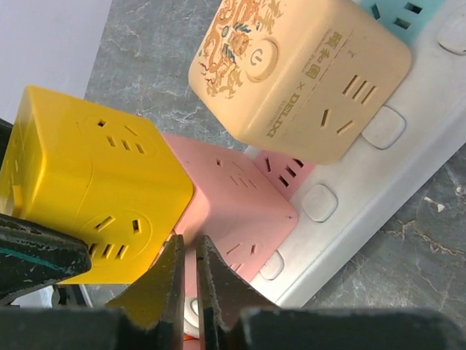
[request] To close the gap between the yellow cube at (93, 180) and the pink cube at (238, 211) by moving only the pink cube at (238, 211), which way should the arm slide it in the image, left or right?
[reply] Left.
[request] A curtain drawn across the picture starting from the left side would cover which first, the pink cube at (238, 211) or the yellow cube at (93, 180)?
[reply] The yellow cube.
